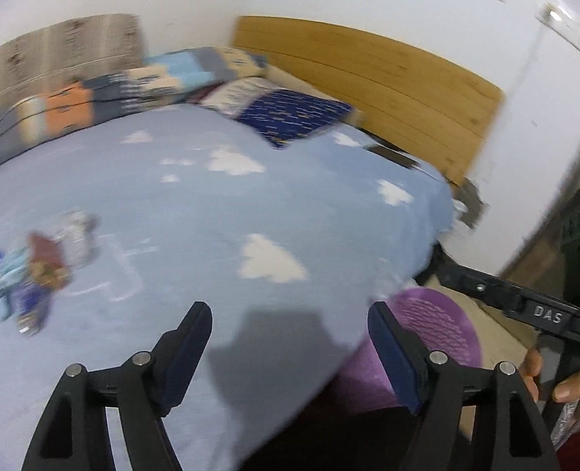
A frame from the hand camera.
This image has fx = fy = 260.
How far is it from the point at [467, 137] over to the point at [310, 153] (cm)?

54.0

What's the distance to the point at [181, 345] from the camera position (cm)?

8.3

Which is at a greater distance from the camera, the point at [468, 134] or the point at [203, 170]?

point at [468, 134]

